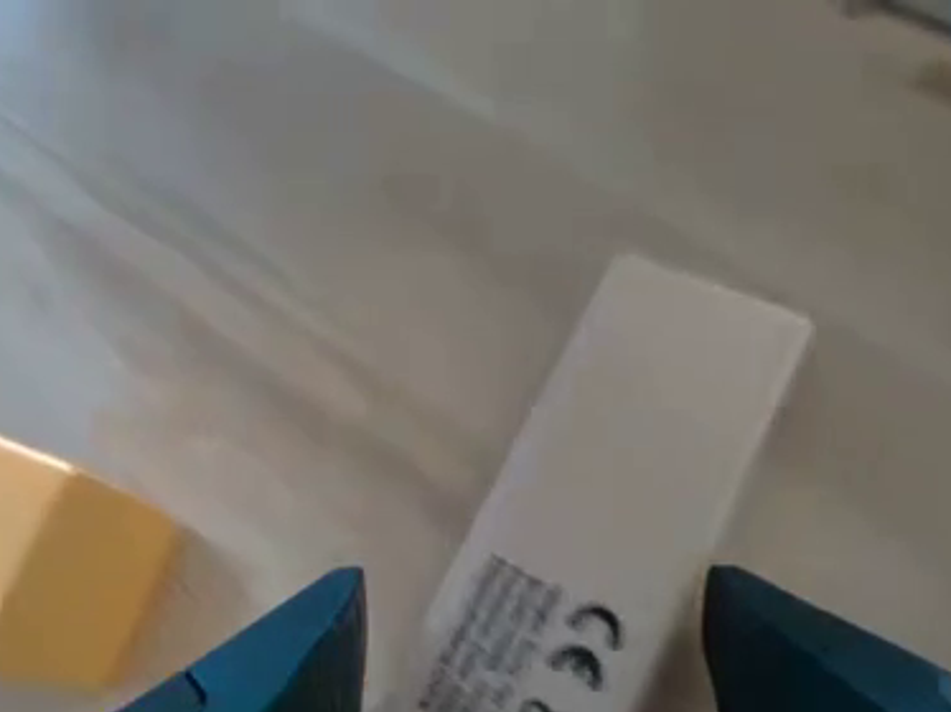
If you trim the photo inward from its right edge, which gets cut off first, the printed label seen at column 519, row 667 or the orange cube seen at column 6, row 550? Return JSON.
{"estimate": "the printed label"}
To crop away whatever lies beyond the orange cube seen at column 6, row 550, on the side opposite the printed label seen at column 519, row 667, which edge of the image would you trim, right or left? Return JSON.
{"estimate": "left"}
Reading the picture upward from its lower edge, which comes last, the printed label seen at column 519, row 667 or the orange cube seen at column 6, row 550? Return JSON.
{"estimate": "the orange cube"}
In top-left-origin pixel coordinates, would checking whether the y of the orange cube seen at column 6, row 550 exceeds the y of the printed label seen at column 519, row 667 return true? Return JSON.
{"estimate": "no"}
